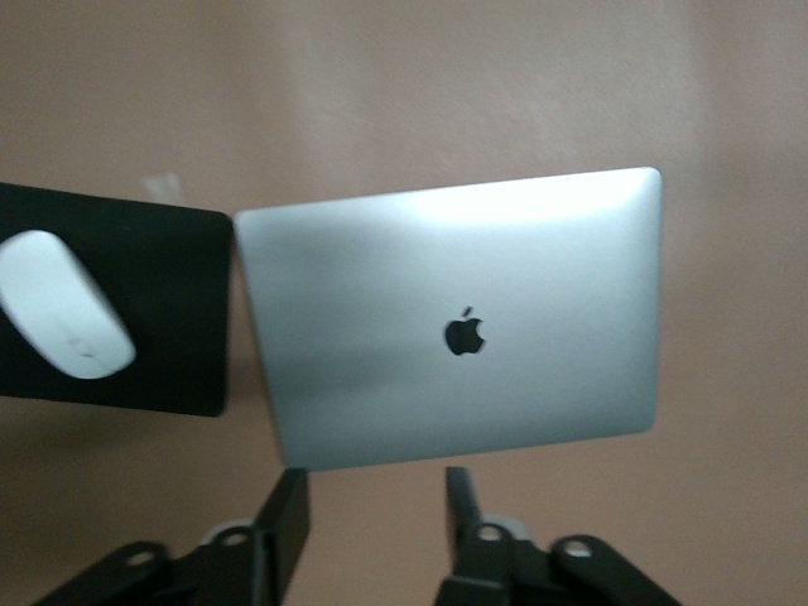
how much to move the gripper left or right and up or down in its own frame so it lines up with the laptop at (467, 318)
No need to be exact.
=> You'd move 5 cm right and 4 cm up.
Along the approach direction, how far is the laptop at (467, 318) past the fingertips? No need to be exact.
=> Looks like 21 cm.
